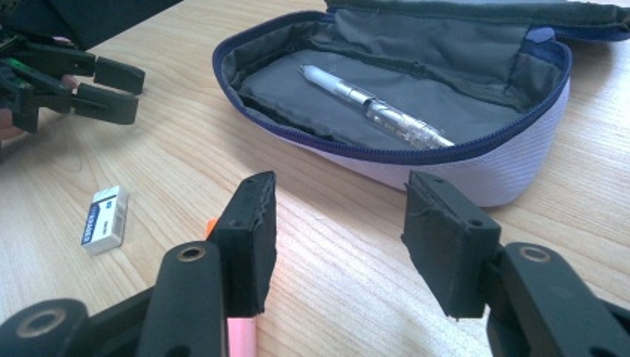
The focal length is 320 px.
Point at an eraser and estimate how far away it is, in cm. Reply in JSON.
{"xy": [104, 219], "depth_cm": 19.2}
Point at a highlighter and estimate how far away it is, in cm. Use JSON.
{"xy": [241, 338], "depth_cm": 12.7}
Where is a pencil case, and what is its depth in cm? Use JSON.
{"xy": [476, 179], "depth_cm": 14.0}
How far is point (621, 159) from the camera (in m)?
0.162
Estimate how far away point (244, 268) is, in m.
0.073
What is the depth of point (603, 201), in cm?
14.9
